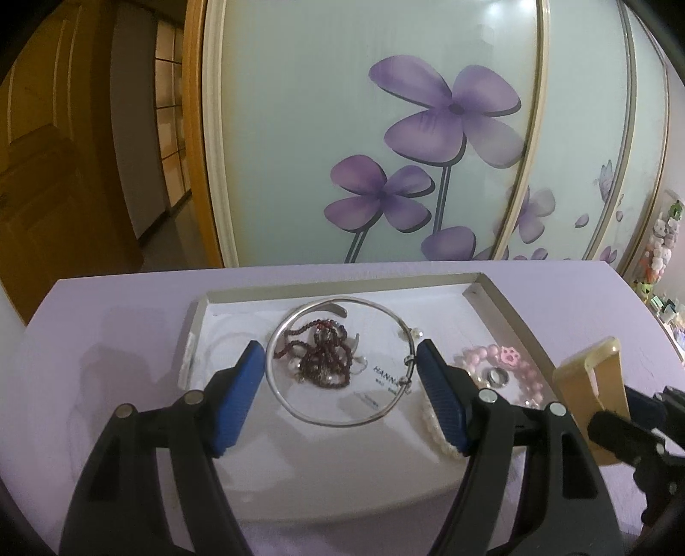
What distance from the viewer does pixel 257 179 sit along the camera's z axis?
21.52 inches

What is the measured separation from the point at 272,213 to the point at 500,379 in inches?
22.59

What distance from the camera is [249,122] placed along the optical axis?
1.508ft

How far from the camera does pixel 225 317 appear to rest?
230 mm

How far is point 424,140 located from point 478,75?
0.786ft

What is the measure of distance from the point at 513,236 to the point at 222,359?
3.167ft

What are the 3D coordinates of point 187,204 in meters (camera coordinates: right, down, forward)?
(-1.644, -0.799, 2.391)

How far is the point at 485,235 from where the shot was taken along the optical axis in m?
0.73

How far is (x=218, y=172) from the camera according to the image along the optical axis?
50.1 cm

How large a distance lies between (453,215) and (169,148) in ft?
8.51

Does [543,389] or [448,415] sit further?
[543,389]

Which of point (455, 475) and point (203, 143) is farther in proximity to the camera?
point (203, 143)

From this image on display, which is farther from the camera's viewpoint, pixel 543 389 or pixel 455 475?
pixel 543 389

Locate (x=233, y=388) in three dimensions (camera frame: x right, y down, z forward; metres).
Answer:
(-0.038, 0.039, 0.082)

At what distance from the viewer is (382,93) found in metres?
0.46

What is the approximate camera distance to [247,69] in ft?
1.26

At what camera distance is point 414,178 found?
1.951 feet

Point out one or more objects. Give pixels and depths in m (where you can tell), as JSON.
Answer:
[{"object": "thin silver bangle", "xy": [338, 362]}, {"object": "shallow grey tray", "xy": [505, 308], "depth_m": 0.236}]
